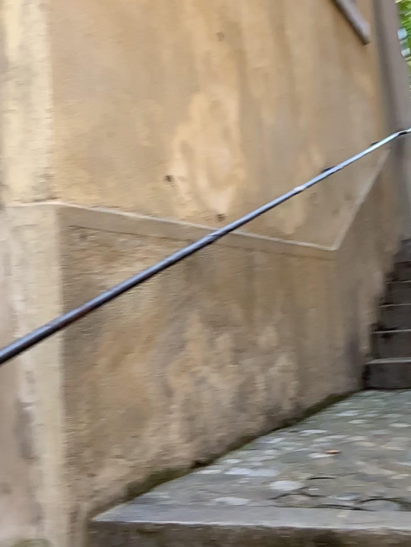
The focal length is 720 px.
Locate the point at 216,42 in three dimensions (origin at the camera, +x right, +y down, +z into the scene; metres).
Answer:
(0.04, -0.92, 2.82)

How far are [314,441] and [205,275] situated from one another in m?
0.65

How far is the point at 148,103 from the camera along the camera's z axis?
2264 millimetres

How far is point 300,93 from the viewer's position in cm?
378

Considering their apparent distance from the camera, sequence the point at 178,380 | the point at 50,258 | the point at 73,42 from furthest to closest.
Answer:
the point at 178,380 > the point at 73,42 > the point at 50,258

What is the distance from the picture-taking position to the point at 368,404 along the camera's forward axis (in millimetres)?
3112

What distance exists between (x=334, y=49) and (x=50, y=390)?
3.52 metres

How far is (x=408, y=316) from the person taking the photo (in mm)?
4466

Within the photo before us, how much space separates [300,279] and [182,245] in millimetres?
1164

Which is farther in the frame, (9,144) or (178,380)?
(178,380)

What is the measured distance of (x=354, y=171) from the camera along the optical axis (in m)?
4.46

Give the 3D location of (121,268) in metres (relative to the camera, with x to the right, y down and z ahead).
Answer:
(-0.23, -0.01, 1.99)

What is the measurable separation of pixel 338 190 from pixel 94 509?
2.72 metres

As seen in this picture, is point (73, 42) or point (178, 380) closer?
point (73, 42)

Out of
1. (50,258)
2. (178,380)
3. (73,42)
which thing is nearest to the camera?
(50,258)

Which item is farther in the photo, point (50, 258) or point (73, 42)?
point (73, 42)

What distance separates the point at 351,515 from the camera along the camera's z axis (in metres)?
1.57

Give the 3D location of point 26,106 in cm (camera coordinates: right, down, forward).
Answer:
(-46, -43, 184)

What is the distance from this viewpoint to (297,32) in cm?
386

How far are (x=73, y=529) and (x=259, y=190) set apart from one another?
5.73 feet

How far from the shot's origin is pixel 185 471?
2.16 m

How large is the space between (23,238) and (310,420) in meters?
1.53

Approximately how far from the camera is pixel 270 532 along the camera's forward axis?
5.18ft
